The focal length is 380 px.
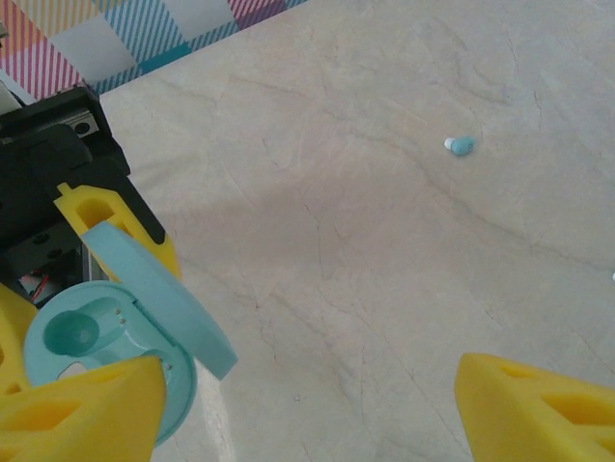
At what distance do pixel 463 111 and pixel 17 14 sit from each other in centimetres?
59.2

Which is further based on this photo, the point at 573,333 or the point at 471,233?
the point at 471,233

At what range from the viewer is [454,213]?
1.159 feet

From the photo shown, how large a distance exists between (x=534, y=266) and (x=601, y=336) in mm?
67

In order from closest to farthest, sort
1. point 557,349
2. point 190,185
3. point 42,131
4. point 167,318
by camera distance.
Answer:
point 167,318, point 42,131, point 557,349, point 190,185

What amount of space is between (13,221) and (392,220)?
29.2 cm

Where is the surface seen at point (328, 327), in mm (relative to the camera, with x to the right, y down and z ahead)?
(18, 84, 330)

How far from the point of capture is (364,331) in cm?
32.1

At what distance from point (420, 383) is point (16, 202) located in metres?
0.281

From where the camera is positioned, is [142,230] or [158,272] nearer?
[158,272]

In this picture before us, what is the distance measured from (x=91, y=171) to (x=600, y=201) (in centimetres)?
38.2

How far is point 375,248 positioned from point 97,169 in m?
0.260

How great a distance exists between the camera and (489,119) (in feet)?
1.286

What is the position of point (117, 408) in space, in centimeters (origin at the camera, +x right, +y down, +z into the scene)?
(-3.6, 3.4, 7.1)

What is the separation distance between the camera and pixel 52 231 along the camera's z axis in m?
0.167

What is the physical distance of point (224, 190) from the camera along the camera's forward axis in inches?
16.90

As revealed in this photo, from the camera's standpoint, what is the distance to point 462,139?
374 mm

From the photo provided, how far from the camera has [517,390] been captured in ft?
0.231

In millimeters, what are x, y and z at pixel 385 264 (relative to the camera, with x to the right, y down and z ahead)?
(71, 30, 345)

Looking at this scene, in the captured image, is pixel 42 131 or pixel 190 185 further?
pixel 190 185

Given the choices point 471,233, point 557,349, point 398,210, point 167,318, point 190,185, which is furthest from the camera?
point 190,185

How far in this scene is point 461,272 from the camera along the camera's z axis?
0.326 meters

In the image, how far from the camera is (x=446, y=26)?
18.56 inches
